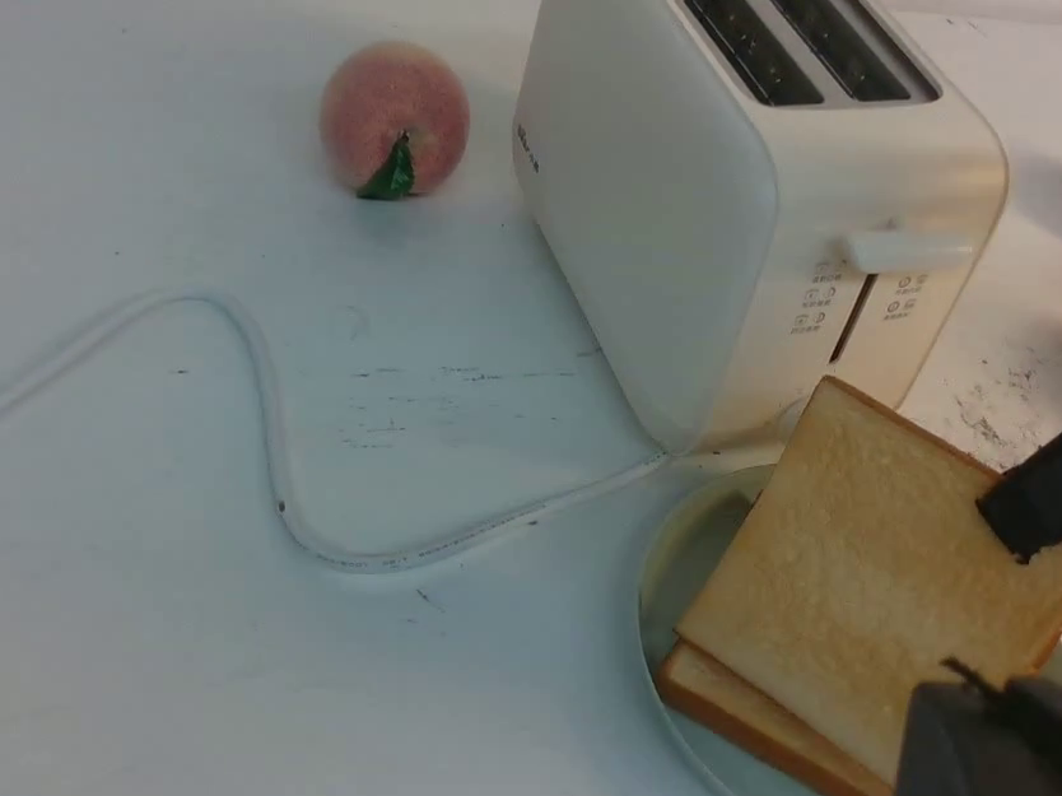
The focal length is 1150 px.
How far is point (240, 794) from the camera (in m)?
0.386
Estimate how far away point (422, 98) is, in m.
0.561
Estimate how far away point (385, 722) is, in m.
0.414
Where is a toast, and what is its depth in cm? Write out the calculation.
Location: (866, 583)
Edges: (817, 730), (975, 461)
Apparent span = sqrt((975 - 817)**2 + (730 - 461)**2) = 312 px
True span ~ 11.3 cm
Depth = focal length * true span / apparent span = 1150 * 11.3 / 312 = 41.7 cm
